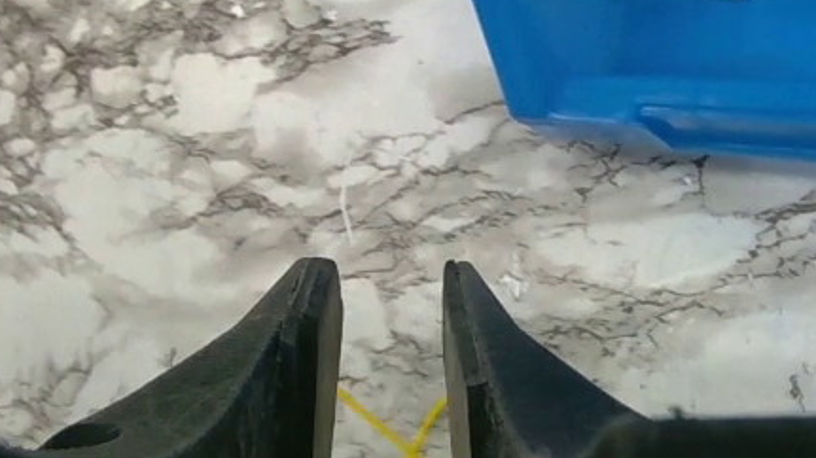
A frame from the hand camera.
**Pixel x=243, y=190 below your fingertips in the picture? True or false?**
false

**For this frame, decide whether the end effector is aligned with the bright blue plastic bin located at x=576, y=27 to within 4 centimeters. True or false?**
false

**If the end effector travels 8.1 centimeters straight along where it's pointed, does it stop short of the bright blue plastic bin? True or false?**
true

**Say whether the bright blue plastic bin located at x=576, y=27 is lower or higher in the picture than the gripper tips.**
higher

